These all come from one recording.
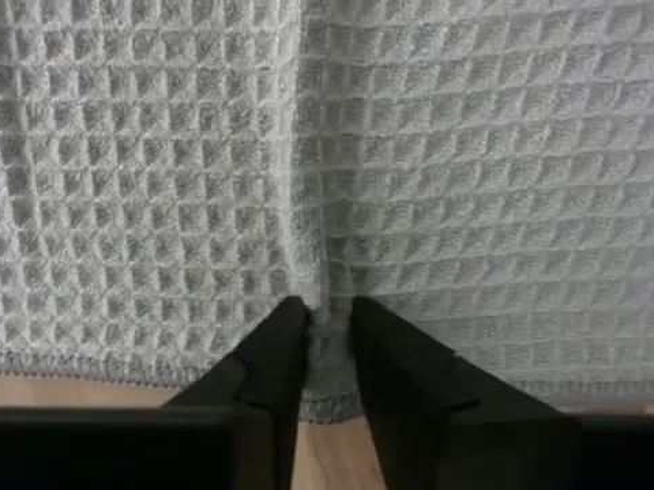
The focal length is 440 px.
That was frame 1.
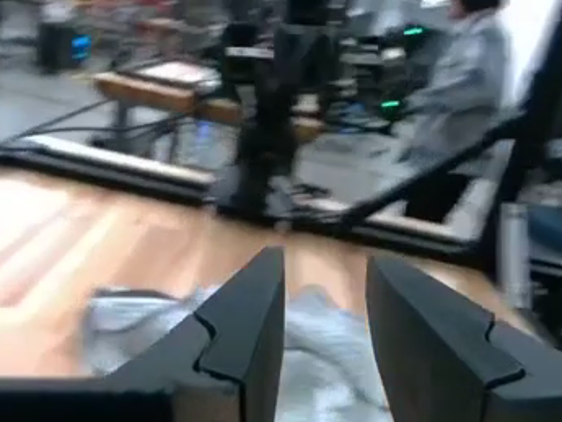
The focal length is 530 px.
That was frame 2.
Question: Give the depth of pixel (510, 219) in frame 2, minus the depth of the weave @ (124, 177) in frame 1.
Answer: 73.6 cm.

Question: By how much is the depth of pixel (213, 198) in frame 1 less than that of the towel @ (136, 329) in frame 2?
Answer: 36.7 cm.

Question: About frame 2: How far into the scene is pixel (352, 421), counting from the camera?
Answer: 44.7 cm.

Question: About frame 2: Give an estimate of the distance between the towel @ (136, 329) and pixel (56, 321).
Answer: 9.4 cm.

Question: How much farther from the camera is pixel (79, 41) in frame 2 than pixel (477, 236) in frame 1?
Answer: 419.4 cm.

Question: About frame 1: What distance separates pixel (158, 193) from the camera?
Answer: 10.4 cm.

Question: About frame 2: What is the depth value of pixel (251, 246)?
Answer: 78.0 cm.

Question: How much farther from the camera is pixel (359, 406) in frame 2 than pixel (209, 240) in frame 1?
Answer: 35.8 cm.

